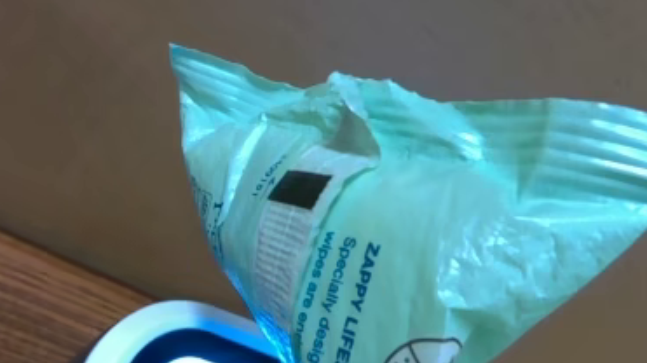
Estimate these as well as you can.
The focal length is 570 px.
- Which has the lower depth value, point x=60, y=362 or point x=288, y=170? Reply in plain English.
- Point x=288, y=170 is closer.
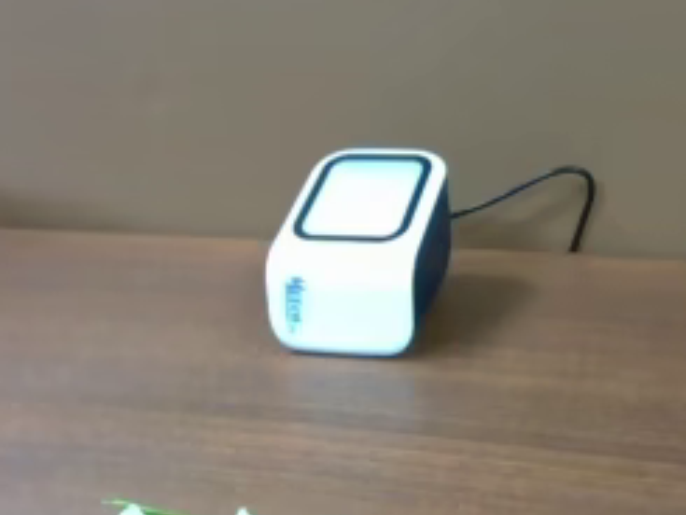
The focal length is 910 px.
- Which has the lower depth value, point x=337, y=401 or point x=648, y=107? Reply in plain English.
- Point x=337, y=401 is closer.
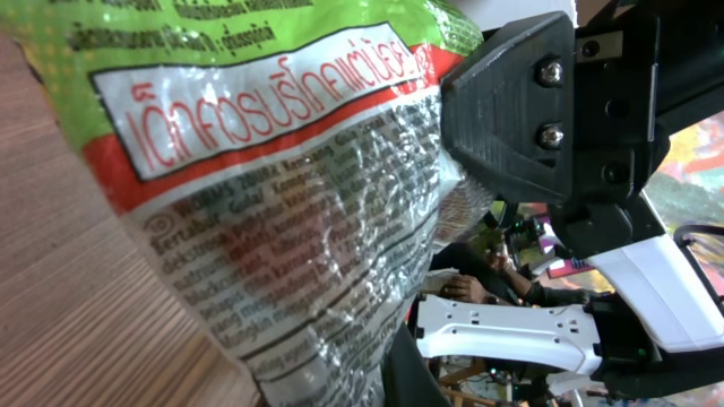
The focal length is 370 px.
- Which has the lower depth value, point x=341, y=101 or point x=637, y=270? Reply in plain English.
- Point x=341, y=101 is closer.
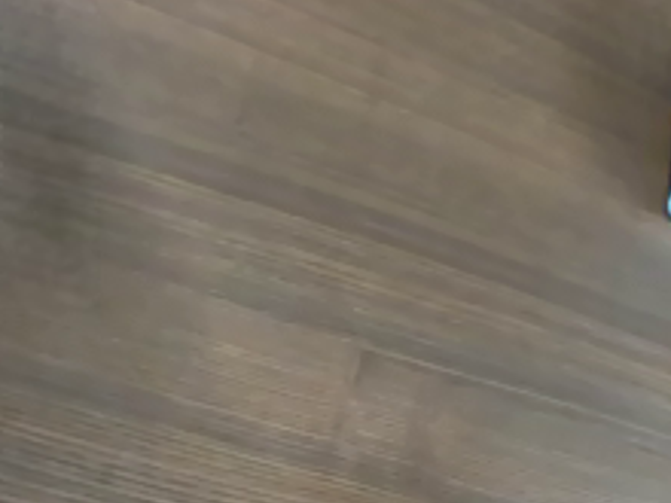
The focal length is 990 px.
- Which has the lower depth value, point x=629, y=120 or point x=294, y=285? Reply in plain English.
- Point x=294, y=285 is closer.
